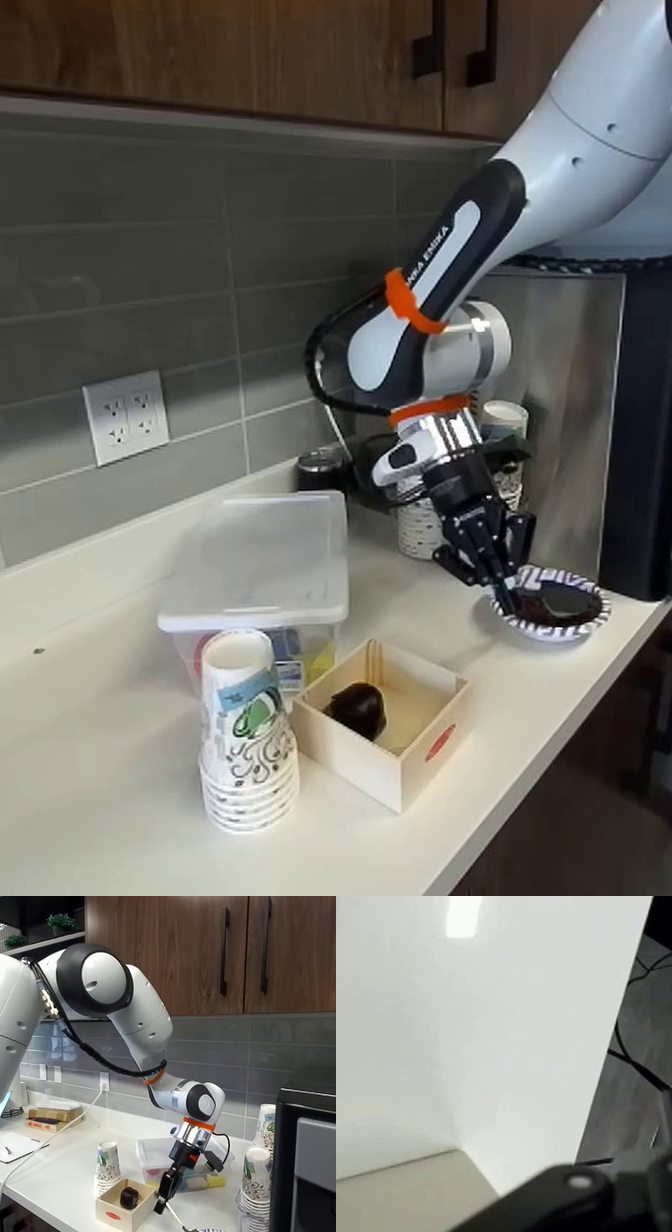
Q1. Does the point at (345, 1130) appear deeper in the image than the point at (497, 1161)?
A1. No.

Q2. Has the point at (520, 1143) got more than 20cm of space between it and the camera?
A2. Yes.

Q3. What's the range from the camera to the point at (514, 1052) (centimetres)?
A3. 26.5cm.

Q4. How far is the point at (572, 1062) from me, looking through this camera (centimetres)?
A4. 28.6cm.

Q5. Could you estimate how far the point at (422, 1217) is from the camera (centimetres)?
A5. 24.3cm.

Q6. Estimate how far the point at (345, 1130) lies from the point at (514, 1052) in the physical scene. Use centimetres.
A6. 6.8cm.

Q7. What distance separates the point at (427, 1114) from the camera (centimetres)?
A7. 25.9cm.

